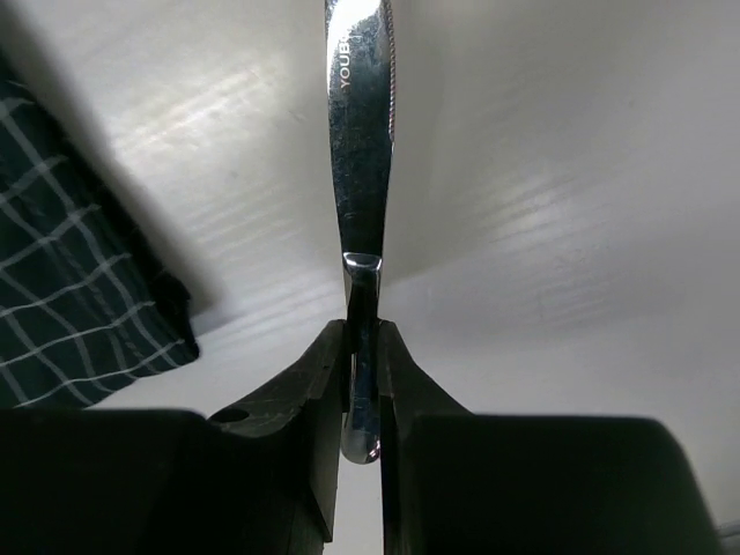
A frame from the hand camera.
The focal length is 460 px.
Question: If you measured from the camera, would the spot at (79, 121) or the spot at (604, 316) be closer?
Answer: It looks like the spot at (79, 121) is nearer.

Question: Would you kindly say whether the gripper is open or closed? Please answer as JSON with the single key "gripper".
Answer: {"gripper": "closed"}

Question: Which is at a greater distance from the camera, the spot at (579, 198) or the spot at (494, 407)?
Answer: Probably the spot at (494, 407).

Question: The metal knife located at (361, 138) is how far from the camera? (Unit: cm)
Answer: Approximately 10.6cm.

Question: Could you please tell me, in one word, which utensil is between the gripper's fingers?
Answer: Knife

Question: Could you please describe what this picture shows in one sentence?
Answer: A black gripper holds a shiny metal knife by its handle above a pale, slightly reflective surface, with a dark checked cloth on the left.

